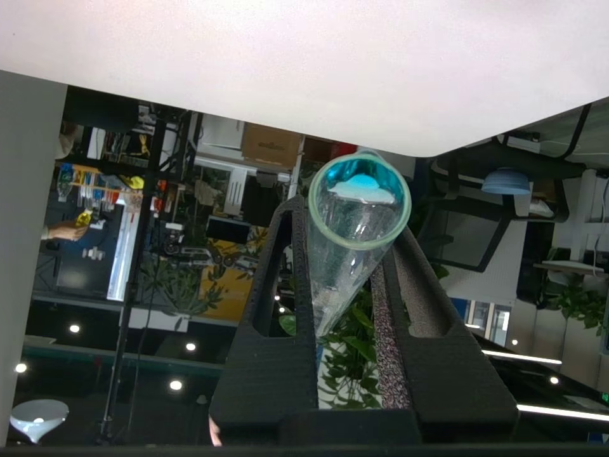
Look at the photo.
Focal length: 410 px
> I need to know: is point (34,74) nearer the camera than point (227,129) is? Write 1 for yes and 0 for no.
1
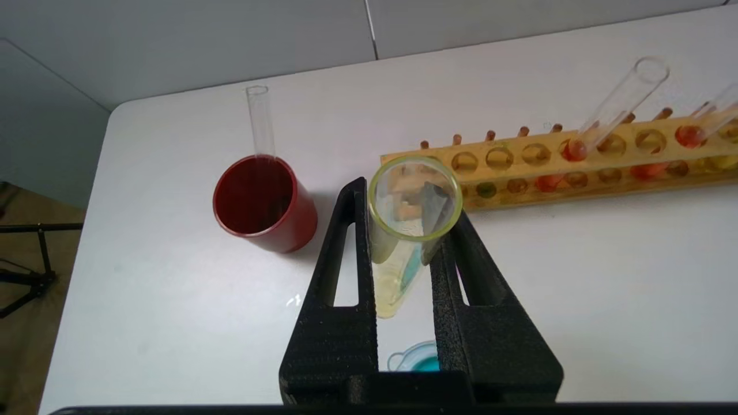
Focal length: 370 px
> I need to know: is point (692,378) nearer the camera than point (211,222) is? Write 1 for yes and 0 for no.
1
